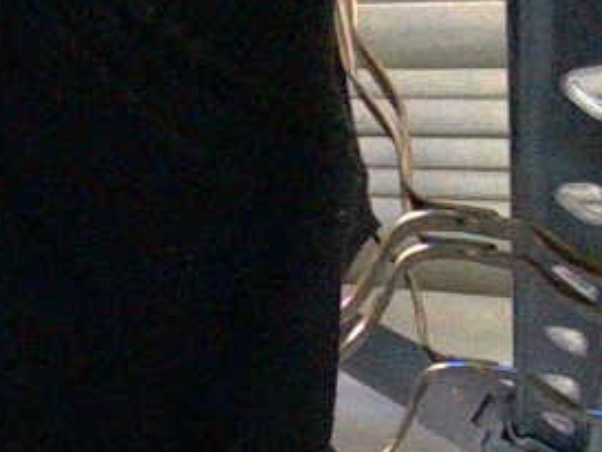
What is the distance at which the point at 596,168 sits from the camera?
252mm

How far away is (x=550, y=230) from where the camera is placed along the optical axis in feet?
0.93

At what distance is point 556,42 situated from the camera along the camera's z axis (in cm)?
22.1

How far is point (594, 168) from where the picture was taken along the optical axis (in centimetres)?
25.3

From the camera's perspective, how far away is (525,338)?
412mm

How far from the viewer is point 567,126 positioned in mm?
244

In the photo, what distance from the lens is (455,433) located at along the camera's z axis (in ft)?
1.81
